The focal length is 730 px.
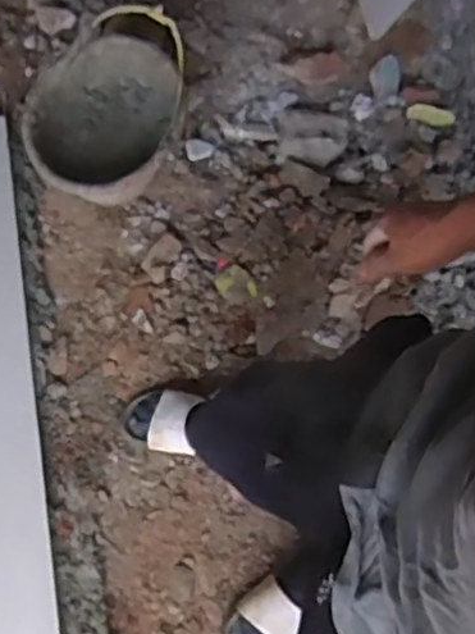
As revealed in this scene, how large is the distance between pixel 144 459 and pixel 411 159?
76.7cm

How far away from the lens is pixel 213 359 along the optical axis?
131.7 cm

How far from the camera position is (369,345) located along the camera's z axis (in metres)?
0.609

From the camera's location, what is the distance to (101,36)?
125.7 cm

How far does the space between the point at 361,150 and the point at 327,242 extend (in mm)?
223

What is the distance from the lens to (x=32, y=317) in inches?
51.40

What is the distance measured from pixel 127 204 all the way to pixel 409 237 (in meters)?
0.856

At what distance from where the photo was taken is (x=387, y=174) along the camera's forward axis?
1.508m

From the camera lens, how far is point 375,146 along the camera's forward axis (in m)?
1.512

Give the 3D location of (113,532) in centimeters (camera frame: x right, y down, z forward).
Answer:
(-21.6, 37.3, 121.8)

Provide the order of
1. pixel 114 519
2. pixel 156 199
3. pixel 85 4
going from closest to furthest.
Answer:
pixel 114 519
pixel 156 199
pixel 85 4

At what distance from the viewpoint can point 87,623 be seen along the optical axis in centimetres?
116.3

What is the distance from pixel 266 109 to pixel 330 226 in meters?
0.280

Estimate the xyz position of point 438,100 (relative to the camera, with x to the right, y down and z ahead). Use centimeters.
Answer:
(39.1, -42.9, 157.2)

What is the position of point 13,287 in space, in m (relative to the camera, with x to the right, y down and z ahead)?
(-0.415, -0.053, 1.300)

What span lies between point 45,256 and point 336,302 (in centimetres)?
54.8

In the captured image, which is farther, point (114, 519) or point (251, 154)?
point (251, 154)

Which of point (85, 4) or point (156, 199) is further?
point (85, 4)

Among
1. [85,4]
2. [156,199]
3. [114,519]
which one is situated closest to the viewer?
[114,519]

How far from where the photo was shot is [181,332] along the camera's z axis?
4.362 ft

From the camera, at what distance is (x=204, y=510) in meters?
1.263

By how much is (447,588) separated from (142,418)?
942 mm
